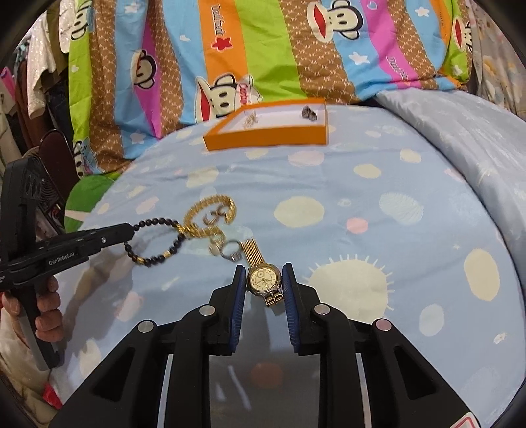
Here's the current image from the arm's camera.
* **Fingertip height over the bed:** 20 millimetres
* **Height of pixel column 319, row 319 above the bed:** 53 millimetres
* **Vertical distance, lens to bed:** 136 millimetres
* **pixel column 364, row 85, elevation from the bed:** 45 millimetres
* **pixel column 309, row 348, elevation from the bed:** 52 millimetres
